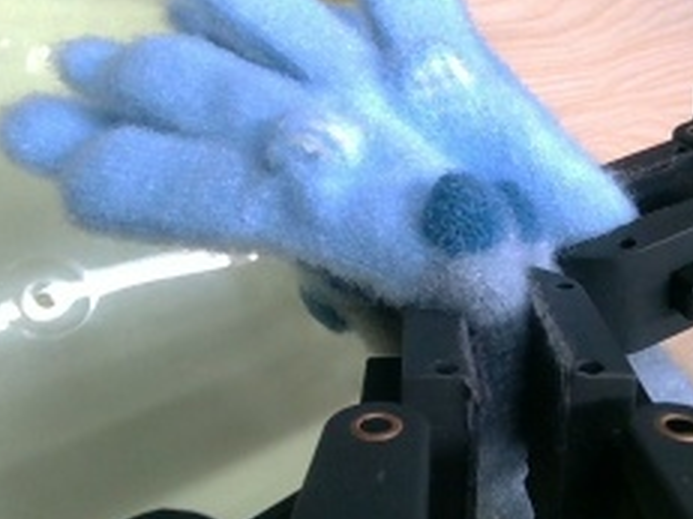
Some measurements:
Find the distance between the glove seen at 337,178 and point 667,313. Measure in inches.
2.3 in
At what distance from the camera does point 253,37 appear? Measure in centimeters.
10.4 cm
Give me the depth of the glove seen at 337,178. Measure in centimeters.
9.3 cm
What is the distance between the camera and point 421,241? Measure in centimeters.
9.1 cm
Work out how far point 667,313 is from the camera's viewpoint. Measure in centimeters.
10.0 cm
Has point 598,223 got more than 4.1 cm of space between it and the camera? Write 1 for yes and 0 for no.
1
